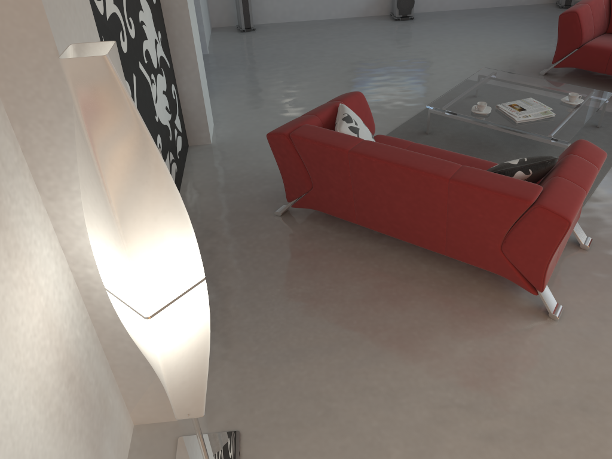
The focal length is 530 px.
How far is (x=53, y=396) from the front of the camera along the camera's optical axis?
167cm

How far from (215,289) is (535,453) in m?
1.87

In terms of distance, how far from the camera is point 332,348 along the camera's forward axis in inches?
109

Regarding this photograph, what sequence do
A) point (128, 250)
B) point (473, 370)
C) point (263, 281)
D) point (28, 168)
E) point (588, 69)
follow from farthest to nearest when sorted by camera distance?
point (588, 69) → point (263, 281) → point (473, 370) → point (28, 168) → point (128, 250)

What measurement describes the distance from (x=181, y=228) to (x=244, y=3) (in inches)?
256

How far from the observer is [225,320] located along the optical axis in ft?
9.74

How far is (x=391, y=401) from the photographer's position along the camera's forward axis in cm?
249

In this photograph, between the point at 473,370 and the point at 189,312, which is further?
the point at 473,370

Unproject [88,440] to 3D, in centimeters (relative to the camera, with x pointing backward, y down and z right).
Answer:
(-191, 76, -79)

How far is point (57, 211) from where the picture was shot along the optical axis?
1.75 meters

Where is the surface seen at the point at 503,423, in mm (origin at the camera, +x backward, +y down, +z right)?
(-2377, 870, 886)

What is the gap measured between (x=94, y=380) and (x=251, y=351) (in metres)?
0.92

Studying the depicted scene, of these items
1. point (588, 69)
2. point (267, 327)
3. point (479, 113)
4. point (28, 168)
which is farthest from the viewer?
point (588, 69)

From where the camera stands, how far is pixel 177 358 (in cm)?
173

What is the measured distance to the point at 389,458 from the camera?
2.27 metres

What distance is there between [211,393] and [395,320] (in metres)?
1.05

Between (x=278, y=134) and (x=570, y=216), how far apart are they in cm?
166

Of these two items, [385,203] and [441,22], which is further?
[441,22]

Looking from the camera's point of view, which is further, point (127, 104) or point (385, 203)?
point (385, 203)

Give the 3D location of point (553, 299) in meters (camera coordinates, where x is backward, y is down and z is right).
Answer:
(-2.90, 0.38, 1.36)

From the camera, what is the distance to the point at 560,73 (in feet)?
18.6

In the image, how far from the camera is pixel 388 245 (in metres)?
3.43

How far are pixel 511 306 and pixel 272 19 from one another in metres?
6.09
